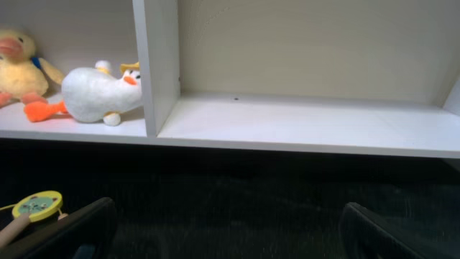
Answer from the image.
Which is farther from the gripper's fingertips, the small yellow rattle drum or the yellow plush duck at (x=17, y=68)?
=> The yellow plush duck
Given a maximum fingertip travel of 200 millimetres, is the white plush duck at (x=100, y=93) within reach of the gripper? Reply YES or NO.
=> NO
